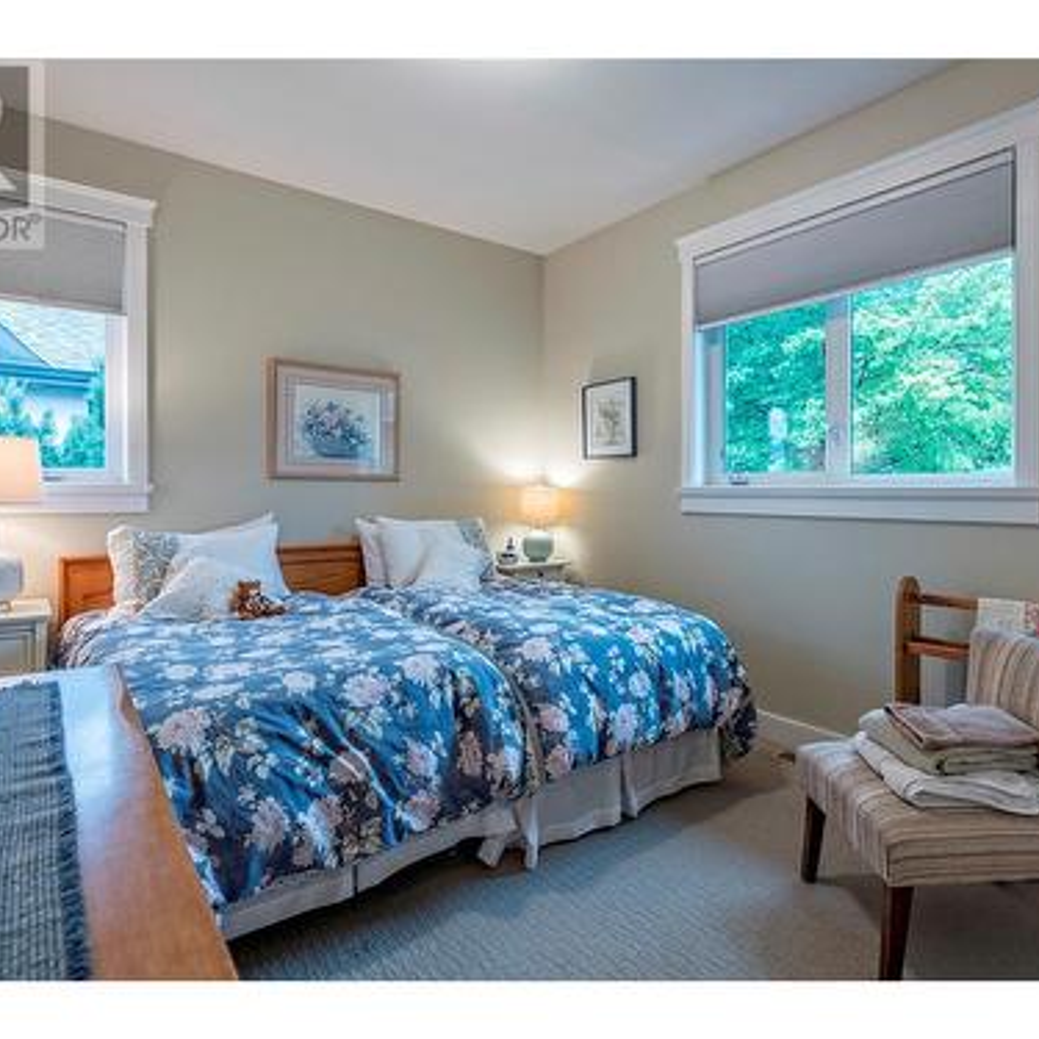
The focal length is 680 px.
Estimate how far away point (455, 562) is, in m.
3.391
